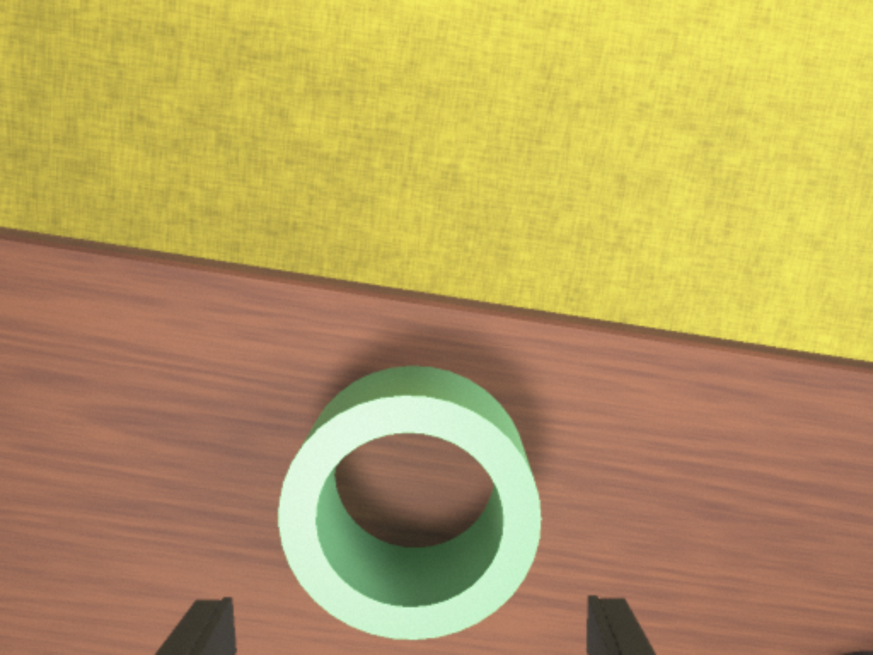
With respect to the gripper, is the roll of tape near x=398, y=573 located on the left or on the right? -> left
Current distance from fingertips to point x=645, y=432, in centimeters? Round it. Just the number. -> 19
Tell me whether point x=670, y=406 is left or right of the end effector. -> right
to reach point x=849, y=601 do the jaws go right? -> yes
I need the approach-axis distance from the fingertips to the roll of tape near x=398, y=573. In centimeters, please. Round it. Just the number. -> 13
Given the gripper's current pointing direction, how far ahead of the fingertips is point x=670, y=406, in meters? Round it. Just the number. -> 0.16
